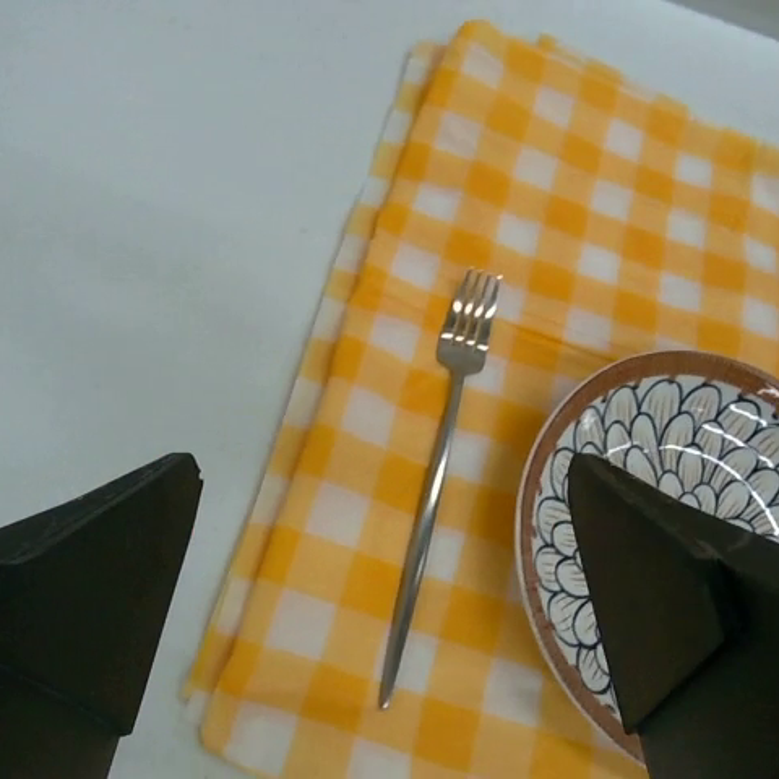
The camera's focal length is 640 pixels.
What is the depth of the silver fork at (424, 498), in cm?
33.3
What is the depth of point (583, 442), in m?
0.325
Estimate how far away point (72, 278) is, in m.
0.324
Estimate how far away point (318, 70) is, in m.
0.400
